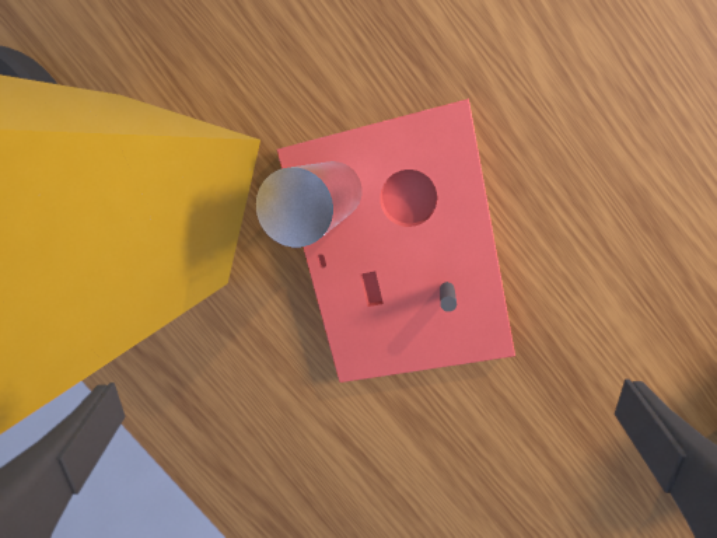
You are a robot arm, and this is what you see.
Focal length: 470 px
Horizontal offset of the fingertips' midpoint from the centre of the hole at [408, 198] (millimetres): 27
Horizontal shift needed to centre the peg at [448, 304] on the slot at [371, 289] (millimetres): 39
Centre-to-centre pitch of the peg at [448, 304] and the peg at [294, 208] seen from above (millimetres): 76
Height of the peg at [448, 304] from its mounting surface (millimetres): 24
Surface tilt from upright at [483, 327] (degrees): 90
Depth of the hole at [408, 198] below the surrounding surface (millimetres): 11
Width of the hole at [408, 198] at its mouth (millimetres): 28
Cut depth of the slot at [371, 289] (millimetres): 6
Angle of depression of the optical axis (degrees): 73
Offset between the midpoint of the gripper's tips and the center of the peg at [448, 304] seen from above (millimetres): 28
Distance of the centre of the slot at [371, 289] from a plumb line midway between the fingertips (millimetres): 26
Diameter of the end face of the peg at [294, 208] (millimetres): 29
